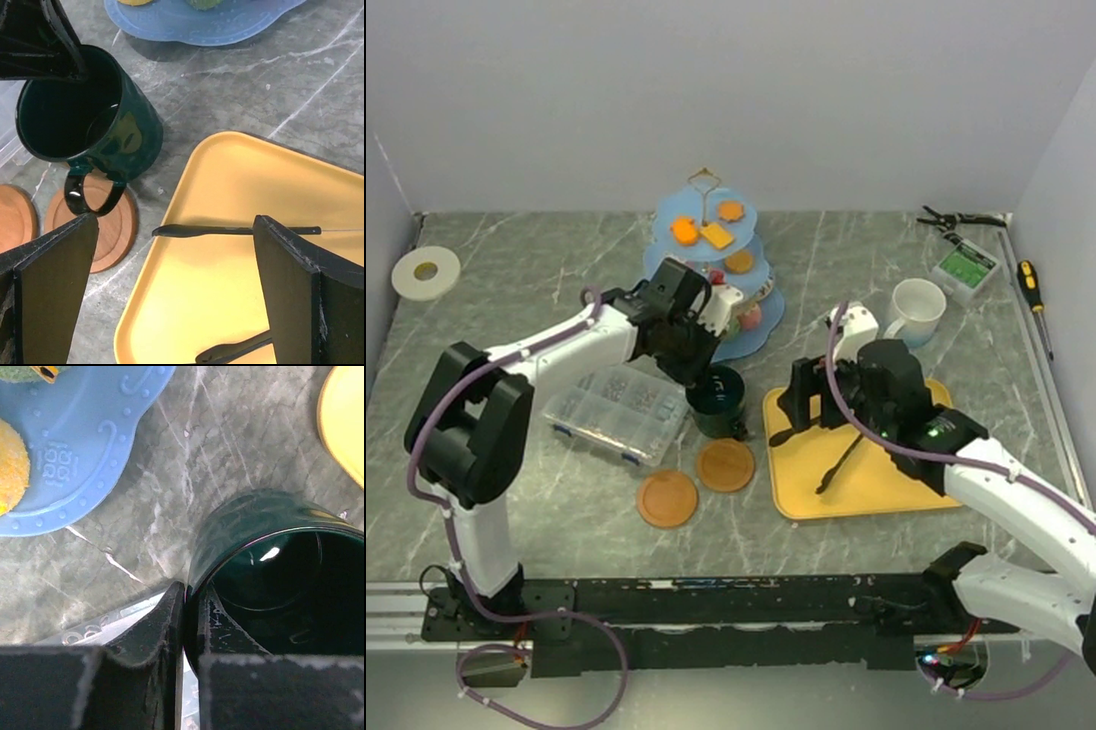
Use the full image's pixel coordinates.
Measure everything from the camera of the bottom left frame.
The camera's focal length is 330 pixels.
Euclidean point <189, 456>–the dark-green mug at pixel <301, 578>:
9.5 cm
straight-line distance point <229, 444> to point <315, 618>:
10.8 cm
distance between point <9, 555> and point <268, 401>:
17.2 cm
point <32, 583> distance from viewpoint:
20.3 cm
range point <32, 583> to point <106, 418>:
10.6 cm
